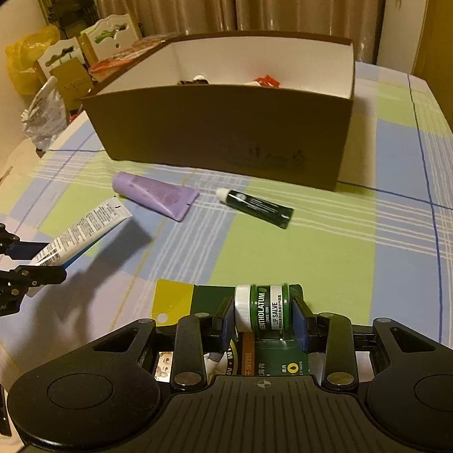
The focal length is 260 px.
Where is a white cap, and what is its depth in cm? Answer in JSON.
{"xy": [242, 296], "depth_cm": 14.1}
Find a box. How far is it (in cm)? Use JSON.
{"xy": [286, 132], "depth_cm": 23.3}
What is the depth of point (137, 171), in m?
0.32
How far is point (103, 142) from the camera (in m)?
0.31
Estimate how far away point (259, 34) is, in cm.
33.5
